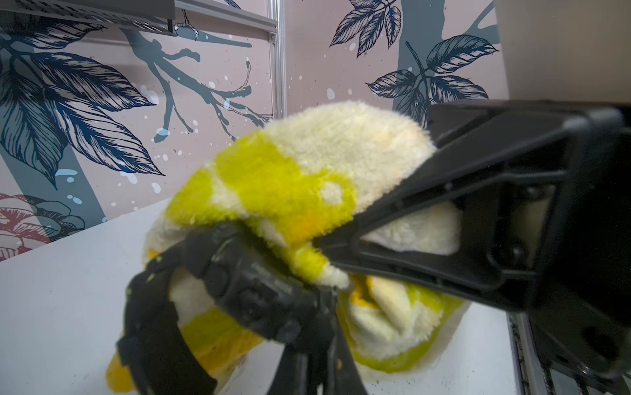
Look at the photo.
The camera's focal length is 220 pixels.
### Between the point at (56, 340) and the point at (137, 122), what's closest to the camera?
point at (56, 340)

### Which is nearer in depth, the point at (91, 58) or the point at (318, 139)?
point at (318, 139)

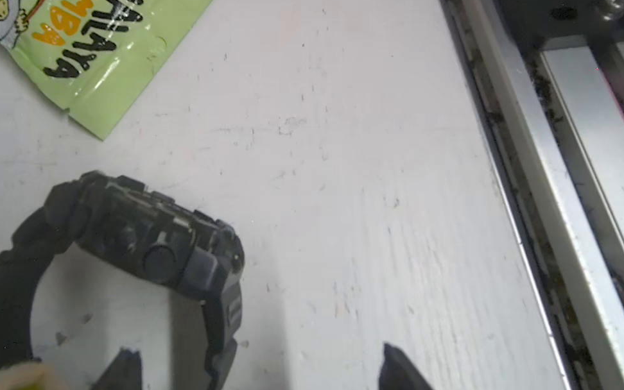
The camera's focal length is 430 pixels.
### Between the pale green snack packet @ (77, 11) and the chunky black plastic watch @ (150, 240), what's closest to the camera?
chunky black plastic watch

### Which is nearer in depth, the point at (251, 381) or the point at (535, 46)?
point at (251, 381)

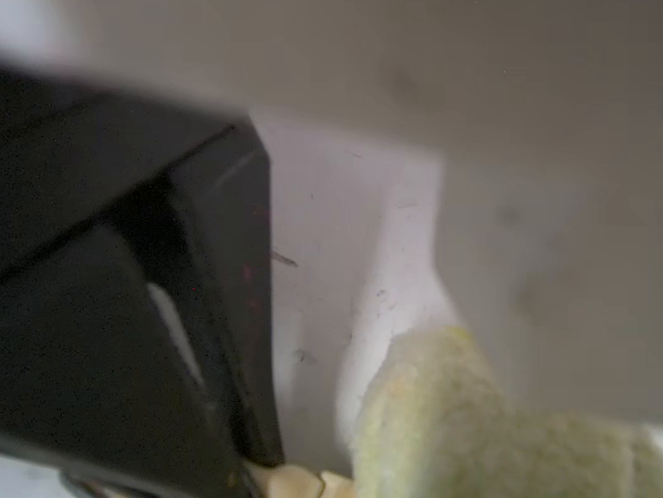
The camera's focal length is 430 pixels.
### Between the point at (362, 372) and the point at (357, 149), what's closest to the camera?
point at (362, 372)

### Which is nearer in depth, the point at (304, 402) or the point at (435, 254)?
point at (304, 402)

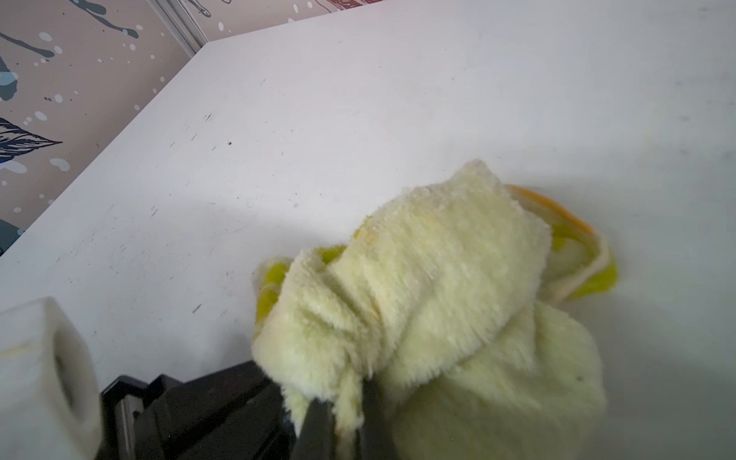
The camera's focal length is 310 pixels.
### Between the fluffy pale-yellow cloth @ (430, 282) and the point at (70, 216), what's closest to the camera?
fluffy pale-yellow cloth @ (430, 282)

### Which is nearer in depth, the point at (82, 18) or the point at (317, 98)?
point at (317, 98)

